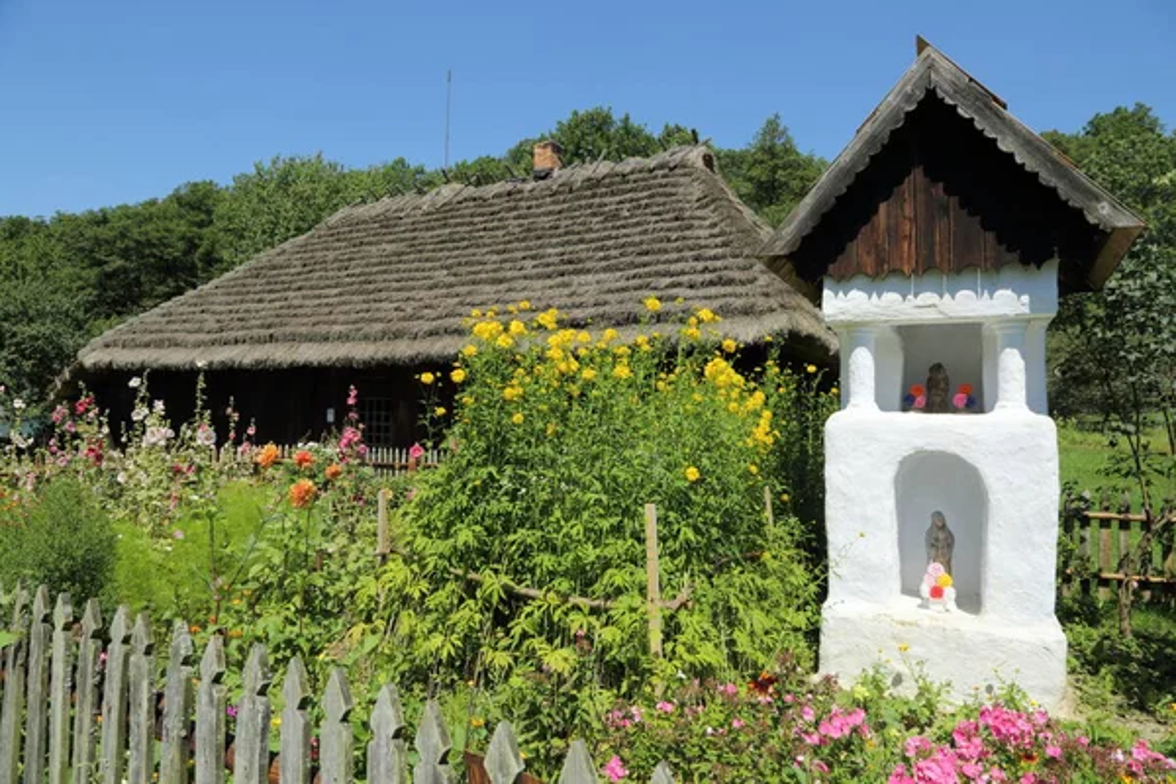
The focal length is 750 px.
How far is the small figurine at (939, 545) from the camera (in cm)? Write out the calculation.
Endpoints: (934, 510), (953, 573)
True size ≈ 38.0 cm
Size in pixels = sqrt((953 - 934)^2 + (573 - 510)^2) = 66 px
Distance from the camera = focal length * true size / size in pixels = 750 * 38.0 / 66 = 431.8 cm
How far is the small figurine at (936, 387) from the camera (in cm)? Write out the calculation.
Endpoints: (937, 362), (937, 412)
True size ≈ 32.2 cm
Size in pixels = 412 - 362 = 50 px
Distance from the camera = focal length * true size / size in pixels = 750 * 32.2 / 50 = 483.0 cm
